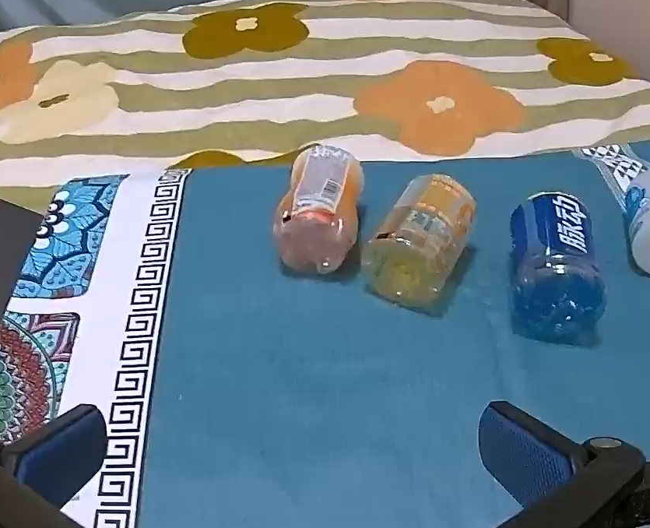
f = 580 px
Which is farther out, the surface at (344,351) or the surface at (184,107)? surface at (184,107)
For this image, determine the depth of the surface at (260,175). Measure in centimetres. 51.5
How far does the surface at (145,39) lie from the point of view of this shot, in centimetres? 113.0
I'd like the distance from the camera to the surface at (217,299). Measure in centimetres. 41.3
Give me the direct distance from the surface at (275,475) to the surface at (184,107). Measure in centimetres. 78.8
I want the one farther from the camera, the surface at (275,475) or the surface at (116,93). surface at (116,93)
